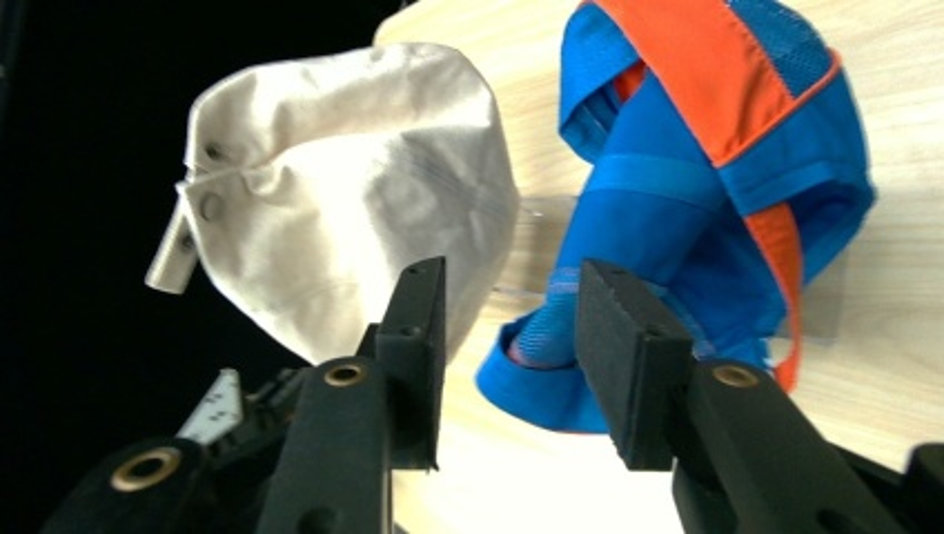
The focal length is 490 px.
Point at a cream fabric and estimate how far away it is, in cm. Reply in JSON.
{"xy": [348, 183], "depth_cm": 23.0}
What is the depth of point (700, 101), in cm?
16.4
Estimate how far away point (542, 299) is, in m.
0.393
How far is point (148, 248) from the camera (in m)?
1.061
